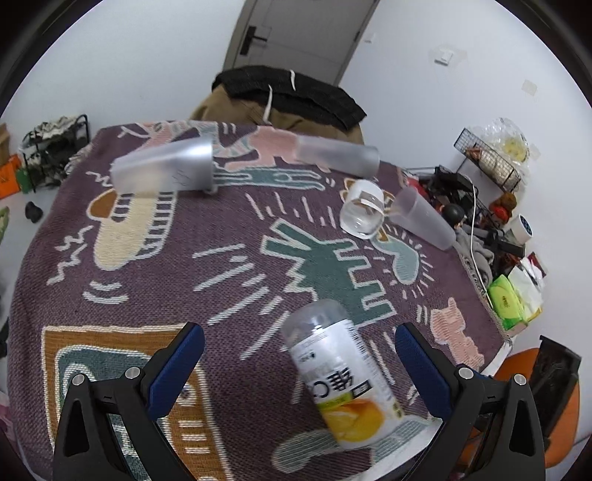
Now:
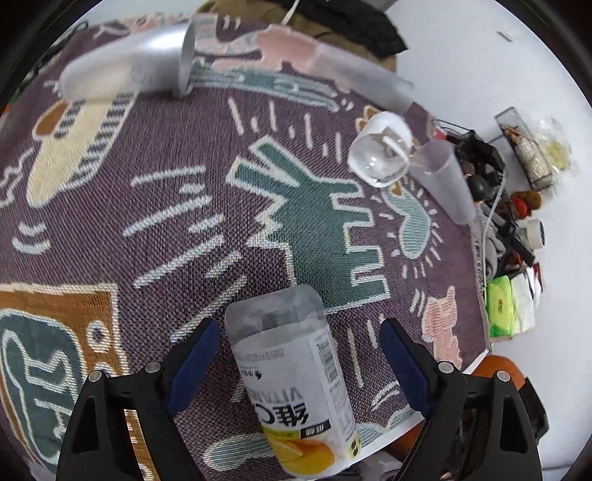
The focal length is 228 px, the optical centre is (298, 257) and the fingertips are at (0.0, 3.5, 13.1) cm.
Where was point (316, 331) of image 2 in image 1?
[345, 320]
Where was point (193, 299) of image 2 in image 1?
[254, 329]
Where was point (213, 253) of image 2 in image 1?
[263, 298]
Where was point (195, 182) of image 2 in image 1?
[240, 255]
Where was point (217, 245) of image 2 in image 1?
[265, 293]
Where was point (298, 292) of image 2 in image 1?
[328, 302]
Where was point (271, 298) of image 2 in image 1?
[309, 308]
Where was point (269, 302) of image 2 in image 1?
[309, 311]
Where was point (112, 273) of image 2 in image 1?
[189, 316]
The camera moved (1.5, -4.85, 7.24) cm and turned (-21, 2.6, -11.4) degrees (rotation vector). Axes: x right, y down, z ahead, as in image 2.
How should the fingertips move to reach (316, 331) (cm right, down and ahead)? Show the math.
Match in image 1: (345, 320)
Lens distortion: small
Without the rotation = (345, 320) rotated by (21, -2.6, 11.4) degrees = (328, 242)
Disparity in y = 242 − 331 = -89 px
Pixels from centre = 242 − 257 = -15 px
Depth = (focal length × move down − pixels from centre × move ahead) / disparity = (228 × (-4.85) − (-15) × 7.24) / (-89) = (-1105.8 − (-108.6)) / (-89) = -997.2 / (-89) = 11.2 cm
Right of the camera ≈ 0.9 cm
Down from the camera ≈ 3.8 cm
From the fingertips = (right, down, depth) − fingertips = (0.9, 3.8, 11.2) − (0.0, 3.5, 13.1) = (0.9, 0.3, -1.9) cm
Between the fingers? yes
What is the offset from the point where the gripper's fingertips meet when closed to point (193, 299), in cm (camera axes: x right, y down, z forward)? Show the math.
Match in image 1: (254, 329)
Lens distortion: small
Without the rotation = (254, 329) rotated by (21, -2.6, 11.4) degrees = (240, 233)
Disparity in y = 233 − 299 = -66 px
Pixels from centre = 233 − 257 = -24 px
Depth = (focal length × move down − pixels from centre × move ahead) / disparity = (228 × (-4.85) − (-24) × 7.24) / (-66) = (-1105.8 − (-173.76)) / (-66) = -932.04 / (-66) = 14.1 cm
Right of the camera ≈ -7.1 cm
Down from the camera ≈ 2.9 cm
From the fingertips = (right, down, depth) − fingertips = (-7.1, 2.9, 14.1) − (0.0, 3.5, 13.1) = (-7.1, -0.6, 1.0) cm
Between the fingers? no
